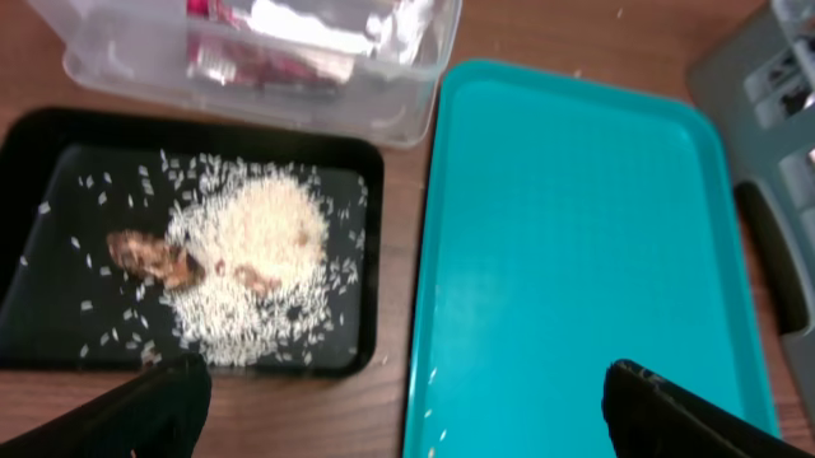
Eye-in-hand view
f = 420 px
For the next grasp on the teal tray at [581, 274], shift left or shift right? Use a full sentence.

With the gripper as reference, the teal tray at [581, 274] sits to the right.

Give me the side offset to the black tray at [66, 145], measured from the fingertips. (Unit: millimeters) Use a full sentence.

Relative to the jaws, the side-to-side position of the black tray at [66, 145] is 272 mm to the left.

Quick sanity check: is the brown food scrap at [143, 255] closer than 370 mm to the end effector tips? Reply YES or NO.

YES

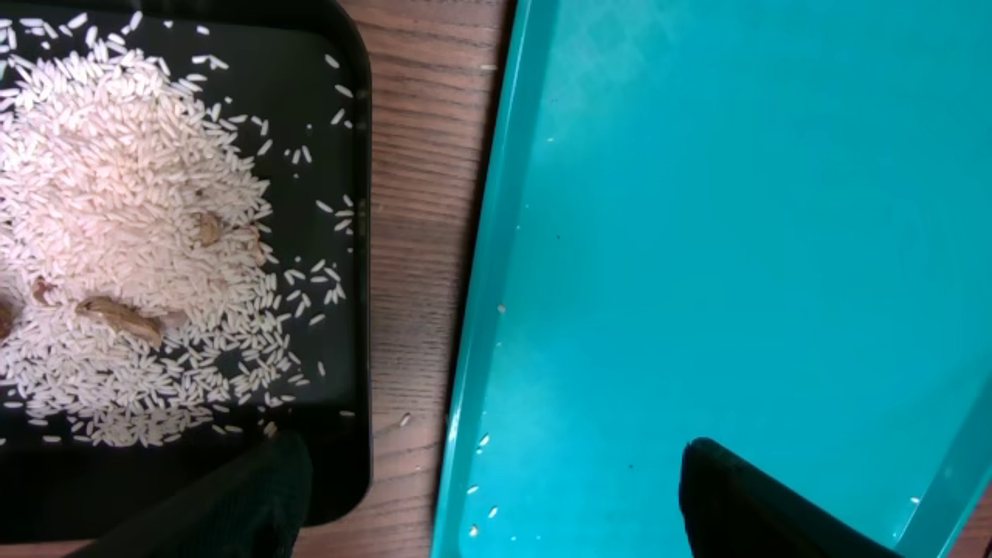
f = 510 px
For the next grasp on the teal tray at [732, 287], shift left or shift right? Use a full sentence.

With the gripper as reference, the teal tray at [732, 287] sits to the right.

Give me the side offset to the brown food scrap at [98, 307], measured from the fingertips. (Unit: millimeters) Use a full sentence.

Relative to the jaws, the side-to-side position of the brown food scrap at [98, 307] is 147 mm to the left.

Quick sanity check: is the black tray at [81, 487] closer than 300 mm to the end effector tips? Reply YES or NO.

YES

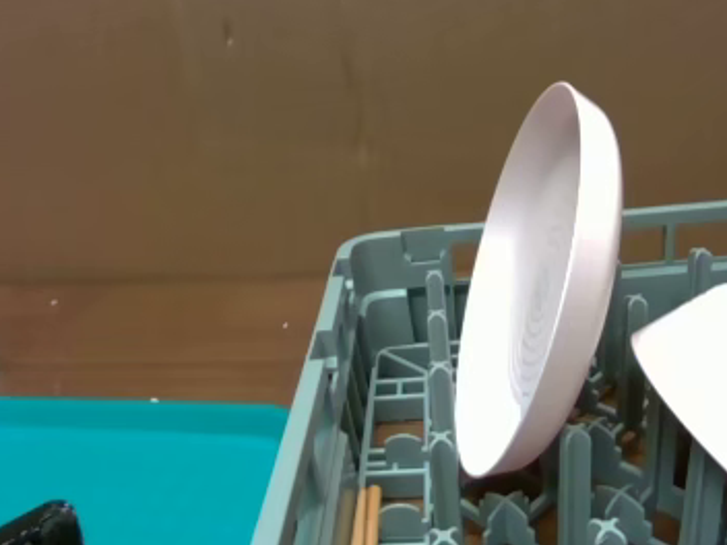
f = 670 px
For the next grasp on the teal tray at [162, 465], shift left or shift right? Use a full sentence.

With the gripper as reference, the teal tray at [162, 465] sits to the left.

